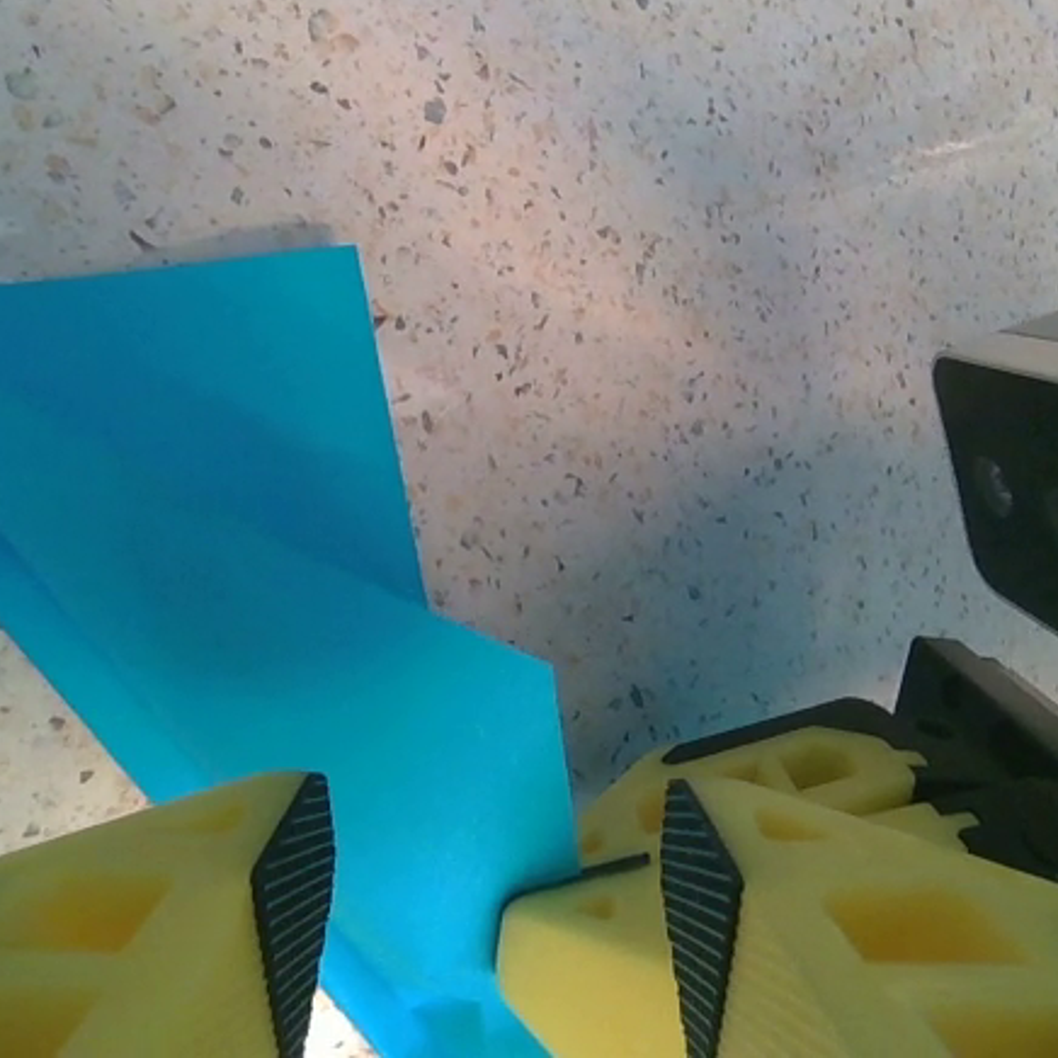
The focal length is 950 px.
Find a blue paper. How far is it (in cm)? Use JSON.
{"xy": [149, 462], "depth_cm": 13.1}
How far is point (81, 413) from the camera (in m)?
0.127
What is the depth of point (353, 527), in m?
0.152
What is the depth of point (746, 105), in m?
0.215
